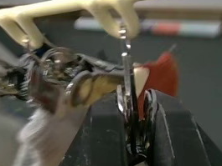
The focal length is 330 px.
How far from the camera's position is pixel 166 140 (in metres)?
0.07

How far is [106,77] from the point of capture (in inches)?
4.88

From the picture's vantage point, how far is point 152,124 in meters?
0.09

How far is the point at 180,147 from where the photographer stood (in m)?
0.07

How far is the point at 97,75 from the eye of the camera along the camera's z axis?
0.12m

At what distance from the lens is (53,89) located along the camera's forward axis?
0.398ft

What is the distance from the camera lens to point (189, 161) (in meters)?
0.07

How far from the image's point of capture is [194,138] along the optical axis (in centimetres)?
7.5

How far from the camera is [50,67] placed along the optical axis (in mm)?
121
